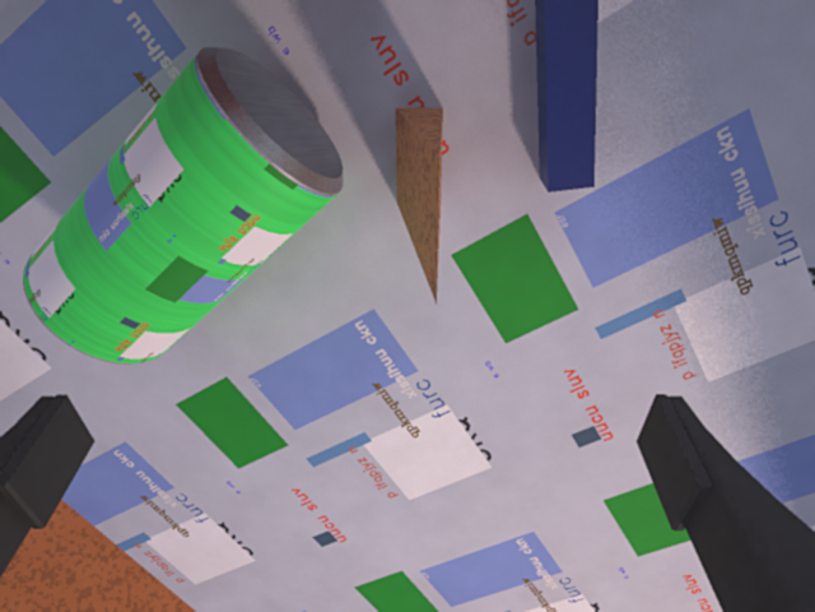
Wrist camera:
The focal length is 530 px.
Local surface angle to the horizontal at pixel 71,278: 19 deg
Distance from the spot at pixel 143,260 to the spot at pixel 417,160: 10 cm
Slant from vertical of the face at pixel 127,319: 67 deg
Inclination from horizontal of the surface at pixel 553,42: 0 deg
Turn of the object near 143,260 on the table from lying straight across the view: 42 deg
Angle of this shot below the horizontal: 62 deg
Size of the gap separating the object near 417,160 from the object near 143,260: 2 cm
